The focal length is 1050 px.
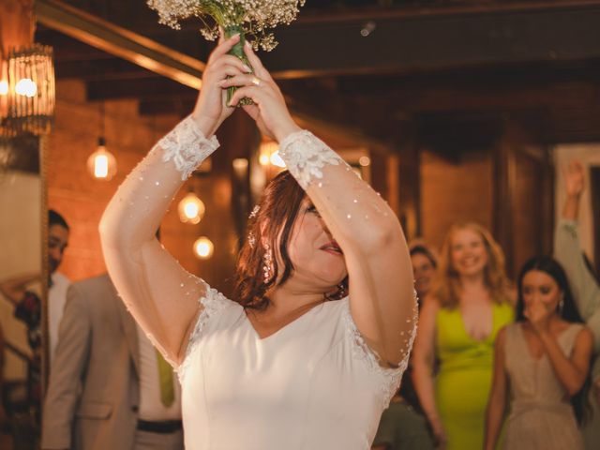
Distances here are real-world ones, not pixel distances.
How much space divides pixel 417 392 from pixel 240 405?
3.40m

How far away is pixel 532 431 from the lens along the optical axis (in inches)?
184

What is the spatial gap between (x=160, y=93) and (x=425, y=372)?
3472 millimetres

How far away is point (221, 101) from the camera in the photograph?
76.0 inches

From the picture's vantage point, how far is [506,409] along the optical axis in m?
4.85

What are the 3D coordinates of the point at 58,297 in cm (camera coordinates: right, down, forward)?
(-116, 35, 505)

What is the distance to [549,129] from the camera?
38.4 feet

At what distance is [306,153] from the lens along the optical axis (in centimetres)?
181

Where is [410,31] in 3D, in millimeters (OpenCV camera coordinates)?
(672, -1180, 6418)

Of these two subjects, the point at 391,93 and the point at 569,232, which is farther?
the point at 391,93

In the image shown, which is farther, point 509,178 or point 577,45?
point 509,178

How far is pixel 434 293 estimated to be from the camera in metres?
5.59

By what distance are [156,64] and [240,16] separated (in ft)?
12.3

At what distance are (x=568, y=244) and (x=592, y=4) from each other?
1.65 m

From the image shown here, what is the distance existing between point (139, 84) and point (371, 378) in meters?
6.24

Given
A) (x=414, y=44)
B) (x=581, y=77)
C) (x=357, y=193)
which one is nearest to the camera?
(x=357, y=193)

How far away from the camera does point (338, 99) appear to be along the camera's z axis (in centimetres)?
930

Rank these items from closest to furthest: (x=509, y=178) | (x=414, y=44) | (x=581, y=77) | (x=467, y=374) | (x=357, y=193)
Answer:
(x=357, y=193) < (x=467, y=374) < (x=414, y=44) < (x=581, y=77) < (x=509, y=178)

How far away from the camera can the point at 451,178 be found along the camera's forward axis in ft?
42.3

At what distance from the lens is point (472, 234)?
5.65 m

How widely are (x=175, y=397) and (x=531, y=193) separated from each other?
7.72 m

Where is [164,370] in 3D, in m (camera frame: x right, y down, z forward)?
(-0.56, 0.60, 4.37)

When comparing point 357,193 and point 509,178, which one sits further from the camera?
point 509,178
